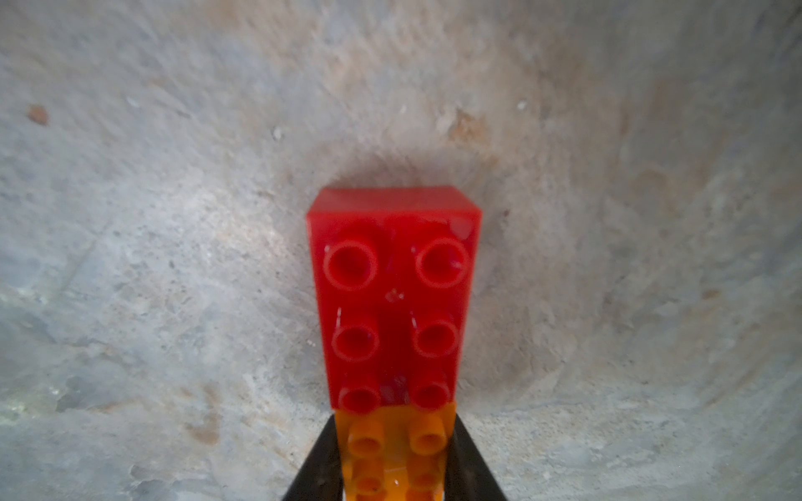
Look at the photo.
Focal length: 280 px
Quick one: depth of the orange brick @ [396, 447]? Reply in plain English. 75 millimetres, roughly.
